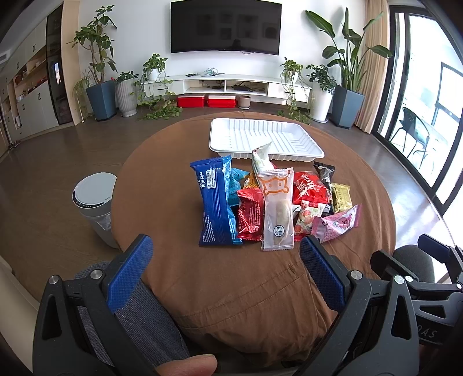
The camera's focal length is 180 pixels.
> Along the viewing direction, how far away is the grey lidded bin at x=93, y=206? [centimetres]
It's about 51.5 cm away.
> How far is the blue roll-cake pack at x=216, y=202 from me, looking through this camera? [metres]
Around 0.236 m.
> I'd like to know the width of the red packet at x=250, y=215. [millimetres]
Looks like 38 mm.
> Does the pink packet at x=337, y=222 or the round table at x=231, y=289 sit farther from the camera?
The pink packet.
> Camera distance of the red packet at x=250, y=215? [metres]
Approximately 0.249 m.
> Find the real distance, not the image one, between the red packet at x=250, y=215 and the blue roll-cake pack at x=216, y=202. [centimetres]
Approximately 5.3 cm.
